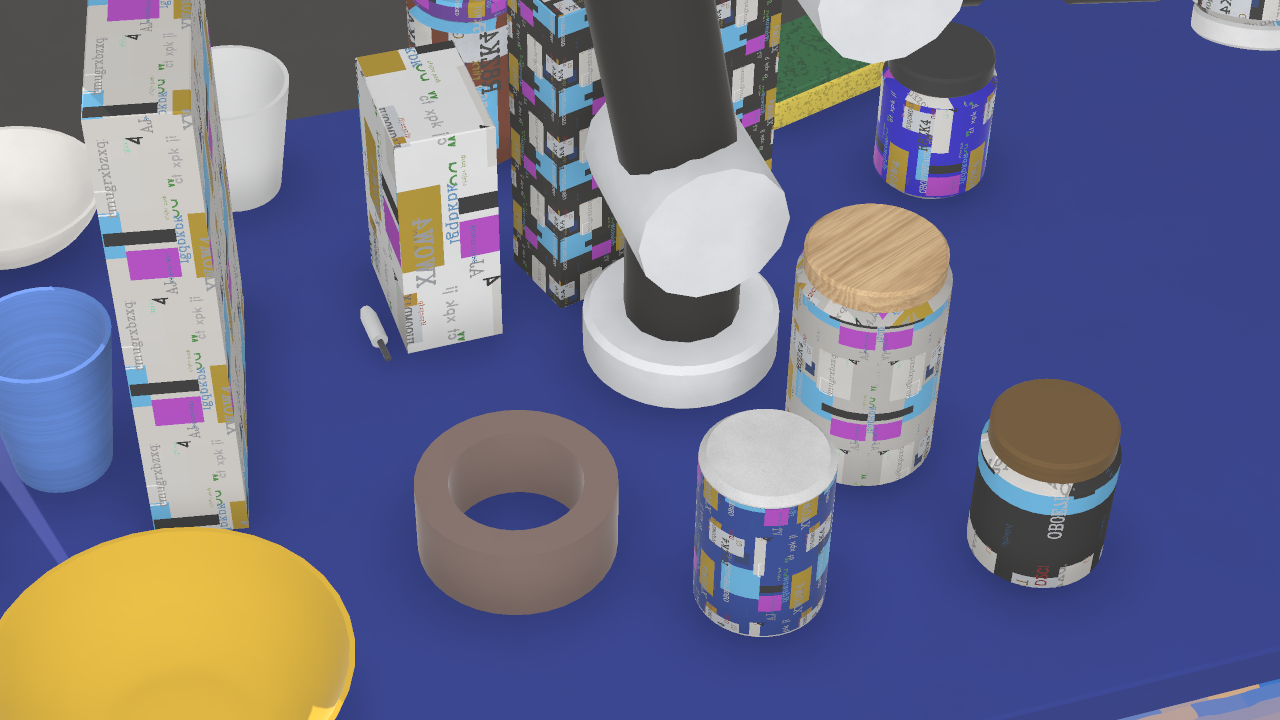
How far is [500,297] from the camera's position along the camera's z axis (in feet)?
4.828

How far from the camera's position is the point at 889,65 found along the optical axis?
155.7 cm

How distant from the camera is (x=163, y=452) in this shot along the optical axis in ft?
4.323

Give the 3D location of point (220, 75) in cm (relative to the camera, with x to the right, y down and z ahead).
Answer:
(-27.8, -18.8, 158.1)

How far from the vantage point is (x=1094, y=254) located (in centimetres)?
155.8

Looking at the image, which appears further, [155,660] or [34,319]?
[34,319]

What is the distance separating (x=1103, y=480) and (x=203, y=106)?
0.523 meters

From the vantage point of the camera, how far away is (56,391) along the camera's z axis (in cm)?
132.0

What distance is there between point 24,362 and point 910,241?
516mm

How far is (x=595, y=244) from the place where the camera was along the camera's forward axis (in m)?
1.493

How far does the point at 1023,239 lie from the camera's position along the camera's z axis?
1.568 meters

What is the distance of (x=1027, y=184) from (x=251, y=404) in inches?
21.41

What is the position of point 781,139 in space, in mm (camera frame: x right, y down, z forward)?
(97, -152, 1644)

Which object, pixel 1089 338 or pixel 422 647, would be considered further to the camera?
pixel 1089 338

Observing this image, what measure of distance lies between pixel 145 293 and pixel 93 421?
0.483 feet

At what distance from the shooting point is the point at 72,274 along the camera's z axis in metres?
1.529
